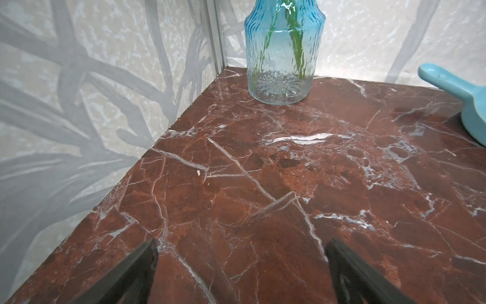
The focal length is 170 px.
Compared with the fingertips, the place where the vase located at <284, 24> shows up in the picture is higher.
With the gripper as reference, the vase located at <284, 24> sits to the right.
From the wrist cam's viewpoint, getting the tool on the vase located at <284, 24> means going up.
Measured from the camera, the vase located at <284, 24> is 10 inches away.
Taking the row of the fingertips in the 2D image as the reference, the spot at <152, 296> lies below it.
